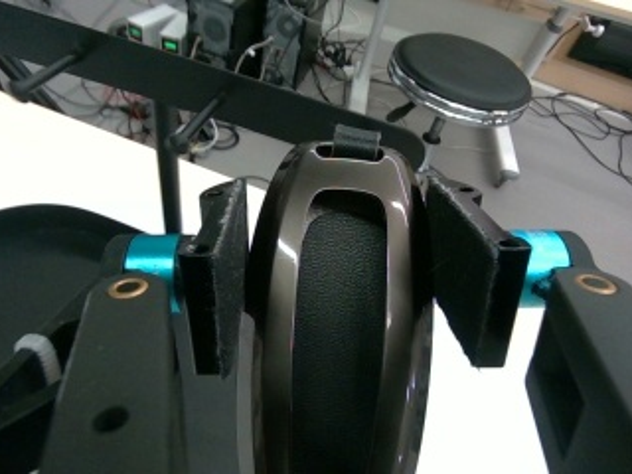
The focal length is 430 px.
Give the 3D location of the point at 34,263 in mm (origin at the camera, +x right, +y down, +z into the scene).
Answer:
(-210, 20, 311)

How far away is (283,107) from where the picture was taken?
18.0cm

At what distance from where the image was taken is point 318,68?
1847 mm

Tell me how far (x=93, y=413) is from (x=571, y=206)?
1895 mm

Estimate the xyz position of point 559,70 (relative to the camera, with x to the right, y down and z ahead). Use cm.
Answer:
(124.4, -85.3, 222.1)

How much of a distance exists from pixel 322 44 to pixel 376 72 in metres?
0.268

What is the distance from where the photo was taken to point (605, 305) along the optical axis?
0.067 meters

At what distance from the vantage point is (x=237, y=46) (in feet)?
4.796

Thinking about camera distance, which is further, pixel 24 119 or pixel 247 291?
pixel 24 119

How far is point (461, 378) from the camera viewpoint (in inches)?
12.92

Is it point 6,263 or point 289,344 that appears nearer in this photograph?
point 289,344

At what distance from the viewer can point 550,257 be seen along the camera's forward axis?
0.271 ft

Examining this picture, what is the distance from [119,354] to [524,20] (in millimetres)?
1854

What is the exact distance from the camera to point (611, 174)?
186.1 cm

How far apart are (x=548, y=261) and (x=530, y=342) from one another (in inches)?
12.64

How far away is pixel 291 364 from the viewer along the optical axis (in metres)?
0.087

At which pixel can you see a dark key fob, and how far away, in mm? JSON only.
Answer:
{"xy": [332, 186], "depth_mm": 97}

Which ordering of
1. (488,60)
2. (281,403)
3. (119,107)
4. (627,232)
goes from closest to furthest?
(281,403) → (488,60) → (119,107) → (627,232)
